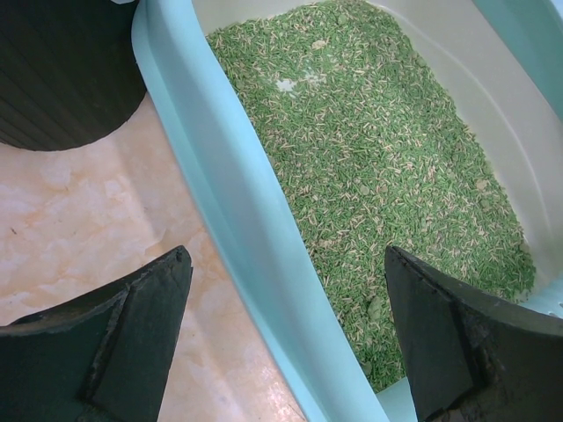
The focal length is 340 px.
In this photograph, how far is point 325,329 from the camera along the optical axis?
194mm

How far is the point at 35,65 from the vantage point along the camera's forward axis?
222mm

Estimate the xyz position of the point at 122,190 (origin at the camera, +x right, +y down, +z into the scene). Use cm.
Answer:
(-16.0, -2.1, 33.6)

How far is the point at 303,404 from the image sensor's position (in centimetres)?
21.8

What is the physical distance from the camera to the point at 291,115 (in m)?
0.36

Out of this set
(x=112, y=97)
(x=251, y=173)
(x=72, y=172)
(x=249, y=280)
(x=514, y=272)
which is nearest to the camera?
(x=251, y=173)

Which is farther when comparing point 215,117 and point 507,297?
point 507,297

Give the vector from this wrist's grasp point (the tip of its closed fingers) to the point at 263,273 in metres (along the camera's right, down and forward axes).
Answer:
(-0.015, 0.020, 0.066)

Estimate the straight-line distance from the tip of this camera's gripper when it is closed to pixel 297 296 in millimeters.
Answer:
53

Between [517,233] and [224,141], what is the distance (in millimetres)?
344

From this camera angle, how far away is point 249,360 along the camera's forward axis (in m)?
0.31

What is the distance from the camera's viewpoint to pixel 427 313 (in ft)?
0.34

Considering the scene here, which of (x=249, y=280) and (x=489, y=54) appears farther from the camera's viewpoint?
(x=489, y=54)

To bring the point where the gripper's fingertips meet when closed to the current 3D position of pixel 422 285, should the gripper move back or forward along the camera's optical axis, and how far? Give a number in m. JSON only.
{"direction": "back", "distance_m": 0.044}

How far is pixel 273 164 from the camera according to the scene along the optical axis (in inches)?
13.11

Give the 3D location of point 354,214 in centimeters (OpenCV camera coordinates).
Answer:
(6.6, 0.2, 33.2)

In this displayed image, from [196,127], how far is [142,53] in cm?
8.2

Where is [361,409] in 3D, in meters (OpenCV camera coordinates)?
(0.044, 0.113, 0.195)

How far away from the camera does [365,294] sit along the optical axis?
0.33 metres

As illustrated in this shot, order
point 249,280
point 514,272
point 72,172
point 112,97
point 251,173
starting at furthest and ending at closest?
point 514,272, point 72,172, point 112,97, point 249,280, point 251,173

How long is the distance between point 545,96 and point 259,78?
0.910ft

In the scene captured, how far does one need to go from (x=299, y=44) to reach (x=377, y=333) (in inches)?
12.51

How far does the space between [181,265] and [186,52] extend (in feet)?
0.43

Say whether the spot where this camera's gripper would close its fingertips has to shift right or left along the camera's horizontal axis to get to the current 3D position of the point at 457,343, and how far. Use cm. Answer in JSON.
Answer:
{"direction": "right", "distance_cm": 4.1}

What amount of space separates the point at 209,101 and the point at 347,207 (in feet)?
0.60

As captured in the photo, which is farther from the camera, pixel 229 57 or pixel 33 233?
pixel 229 57

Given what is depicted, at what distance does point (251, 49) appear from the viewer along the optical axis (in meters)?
0.37
